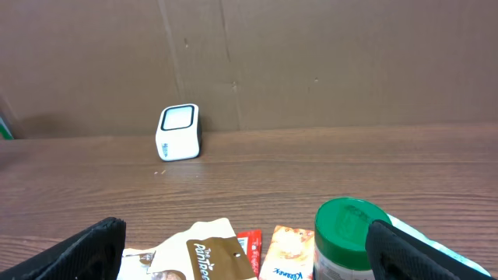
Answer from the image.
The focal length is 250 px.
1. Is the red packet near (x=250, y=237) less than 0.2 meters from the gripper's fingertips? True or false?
False
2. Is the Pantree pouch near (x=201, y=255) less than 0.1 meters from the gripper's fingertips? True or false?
False
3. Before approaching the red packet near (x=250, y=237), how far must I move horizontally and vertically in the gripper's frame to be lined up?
Right by 0.003 meters, then down by 0.175 meters
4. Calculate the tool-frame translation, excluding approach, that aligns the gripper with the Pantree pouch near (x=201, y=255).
Left by 0.052 meters, then down by 0.167 meters
